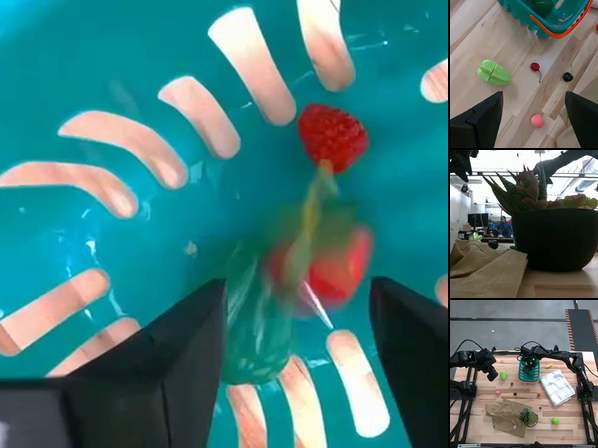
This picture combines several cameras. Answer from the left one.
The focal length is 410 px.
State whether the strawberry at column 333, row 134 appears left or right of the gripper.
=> Right
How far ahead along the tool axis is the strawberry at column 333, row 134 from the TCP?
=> ~2.4 inches
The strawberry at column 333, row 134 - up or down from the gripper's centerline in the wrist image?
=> Up
